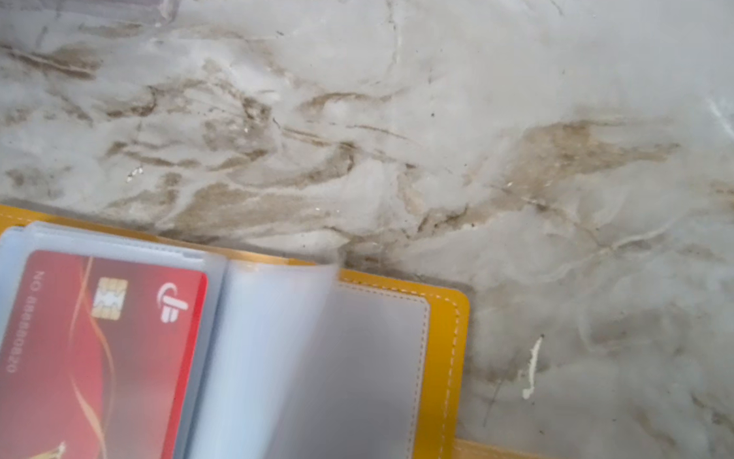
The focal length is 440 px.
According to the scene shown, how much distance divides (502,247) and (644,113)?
2.92 inches

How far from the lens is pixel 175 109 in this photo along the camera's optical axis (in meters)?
0.16

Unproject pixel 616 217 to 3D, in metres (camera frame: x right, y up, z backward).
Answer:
(0.086, 0.003, -0.149)

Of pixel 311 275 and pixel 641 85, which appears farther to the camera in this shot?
pixel 641 85

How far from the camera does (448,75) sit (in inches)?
6.50

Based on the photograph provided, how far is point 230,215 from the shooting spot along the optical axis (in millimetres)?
148

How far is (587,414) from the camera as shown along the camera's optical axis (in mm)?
129

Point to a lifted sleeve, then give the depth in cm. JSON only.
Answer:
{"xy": [277, 350], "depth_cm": 12.2}

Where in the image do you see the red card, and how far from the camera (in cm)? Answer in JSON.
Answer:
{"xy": [66, 439], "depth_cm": 11.6}

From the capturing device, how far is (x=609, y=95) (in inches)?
6.42

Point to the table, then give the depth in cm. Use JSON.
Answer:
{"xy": [642, 146], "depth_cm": 15.7}

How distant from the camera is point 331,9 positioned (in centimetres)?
17.4

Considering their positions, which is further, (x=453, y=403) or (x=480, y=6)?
(x=480, y=6)

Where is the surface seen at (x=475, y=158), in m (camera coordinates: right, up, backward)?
(0.038, 0.023, -0.155)

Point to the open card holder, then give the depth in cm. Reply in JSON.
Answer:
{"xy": [446, 365], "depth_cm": 12.7}

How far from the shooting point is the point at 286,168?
0.503 feet

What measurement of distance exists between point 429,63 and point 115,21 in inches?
4.60

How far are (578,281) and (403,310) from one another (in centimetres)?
6.0

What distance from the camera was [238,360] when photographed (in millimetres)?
123

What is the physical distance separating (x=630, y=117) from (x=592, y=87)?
0.02 meters
